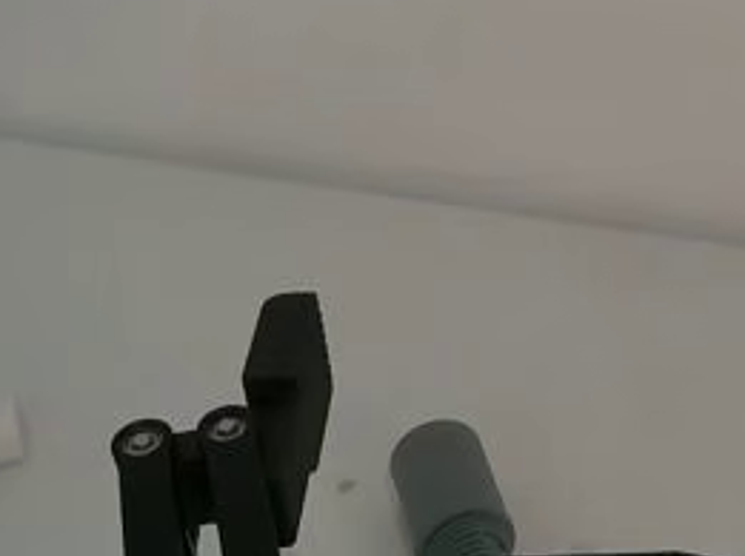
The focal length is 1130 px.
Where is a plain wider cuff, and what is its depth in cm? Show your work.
Pixel: (449, 491)
Edge pixels: (401, 508), (494, 481)
Size in the image = sqrt((494 - 401)^2 + (508 - 481)^2) = 97 px
Physical size ≈ 2.5 cm
Distance from the camera = focal length * physical size / size in the image = 1130 * 2.5 / 97 = 29.1 cm
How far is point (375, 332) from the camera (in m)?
0.398
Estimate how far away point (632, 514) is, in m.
0.336
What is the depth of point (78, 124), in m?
0.494
